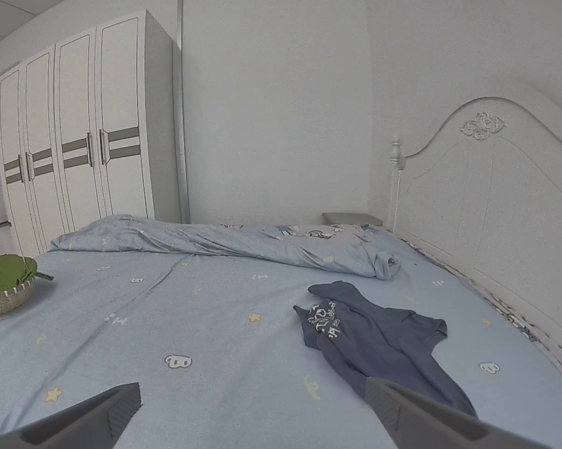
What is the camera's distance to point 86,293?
1.860 feet

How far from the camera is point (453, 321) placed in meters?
0.52

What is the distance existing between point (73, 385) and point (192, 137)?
1.94 metres

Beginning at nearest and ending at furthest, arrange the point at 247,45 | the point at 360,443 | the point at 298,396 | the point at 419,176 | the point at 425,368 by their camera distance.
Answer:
the point at 360,443 < the point at 298,396 < the point at 425,368 < the point at 419,176 < the point at 247,45

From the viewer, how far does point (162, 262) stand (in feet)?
2.80

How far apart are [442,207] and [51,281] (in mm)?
1606

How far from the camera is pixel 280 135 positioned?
6.297ft

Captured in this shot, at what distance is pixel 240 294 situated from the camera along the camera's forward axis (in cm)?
63.5

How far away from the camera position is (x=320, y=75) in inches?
72.19

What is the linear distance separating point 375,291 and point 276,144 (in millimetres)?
1537

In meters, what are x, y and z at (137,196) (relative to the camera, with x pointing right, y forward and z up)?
(-0.945, 1.455, 0.215)

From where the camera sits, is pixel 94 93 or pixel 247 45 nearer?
pixel 94 93

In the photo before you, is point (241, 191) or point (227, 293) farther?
point (241, 191)

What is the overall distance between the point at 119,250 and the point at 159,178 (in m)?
0.74

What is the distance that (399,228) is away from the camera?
1.37m

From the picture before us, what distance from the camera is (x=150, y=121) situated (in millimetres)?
1427

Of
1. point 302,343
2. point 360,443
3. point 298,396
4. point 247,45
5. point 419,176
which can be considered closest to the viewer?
point 360,443

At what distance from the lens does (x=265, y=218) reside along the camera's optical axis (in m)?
2.04

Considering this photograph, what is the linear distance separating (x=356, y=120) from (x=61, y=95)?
2.25 metres

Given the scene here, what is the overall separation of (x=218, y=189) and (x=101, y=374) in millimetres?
1780

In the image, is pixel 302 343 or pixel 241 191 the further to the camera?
pixel 241 191

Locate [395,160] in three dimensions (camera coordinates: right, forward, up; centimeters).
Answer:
(69.3, 142.3, 39.9)

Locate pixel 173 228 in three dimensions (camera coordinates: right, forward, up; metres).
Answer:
(-0.500, 1.064, -0.007)
